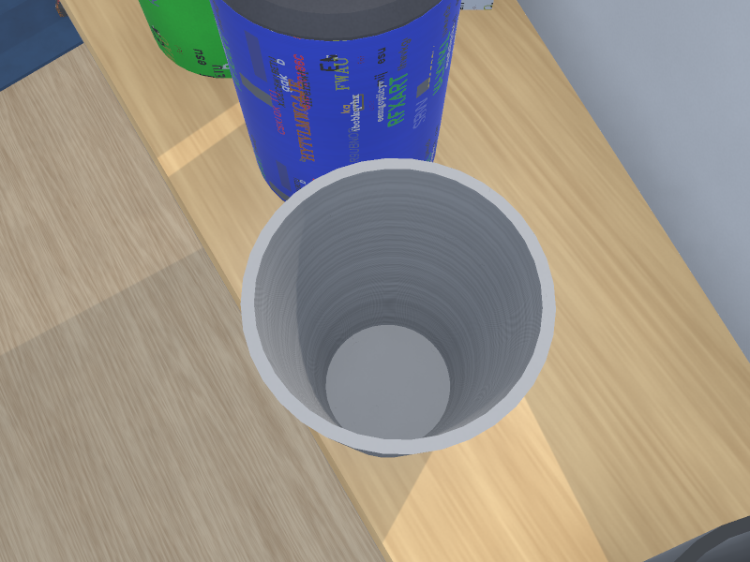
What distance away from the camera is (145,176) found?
135.6 centimetres

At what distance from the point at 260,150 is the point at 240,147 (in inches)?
1.63

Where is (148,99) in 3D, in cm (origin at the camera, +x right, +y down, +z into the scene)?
(-9.6, -7.7, 28.8)

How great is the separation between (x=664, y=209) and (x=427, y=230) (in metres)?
0.12

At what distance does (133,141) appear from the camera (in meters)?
1.39

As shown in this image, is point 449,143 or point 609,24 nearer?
point 609,24

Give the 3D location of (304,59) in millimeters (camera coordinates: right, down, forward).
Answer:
(-18, -58, 176)

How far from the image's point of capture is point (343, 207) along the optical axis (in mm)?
175

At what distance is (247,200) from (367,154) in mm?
71

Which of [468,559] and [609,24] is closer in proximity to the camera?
[468,559]

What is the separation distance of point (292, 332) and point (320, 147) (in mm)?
63

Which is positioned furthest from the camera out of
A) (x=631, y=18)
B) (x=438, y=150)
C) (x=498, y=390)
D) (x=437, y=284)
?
(x=438, y=150)

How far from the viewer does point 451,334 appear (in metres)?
0.23

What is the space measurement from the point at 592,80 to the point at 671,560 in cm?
19.1

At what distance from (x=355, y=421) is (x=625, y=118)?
15.6 cm

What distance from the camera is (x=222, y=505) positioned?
1128 millimetres

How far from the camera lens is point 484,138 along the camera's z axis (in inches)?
11.10

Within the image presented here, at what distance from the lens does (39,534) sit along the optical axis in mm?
1109

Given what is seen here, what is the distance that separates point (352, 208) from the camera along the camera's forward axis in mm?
177

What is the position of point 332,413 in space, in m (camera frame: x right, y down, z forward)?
(-0.015, 0.046, 0.234)

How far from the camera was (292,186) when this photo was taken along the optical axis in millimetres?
247

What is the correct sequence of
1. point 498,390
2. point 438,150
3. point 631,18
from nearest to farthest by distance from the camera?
point 498,390, point 631,18, point 438,150
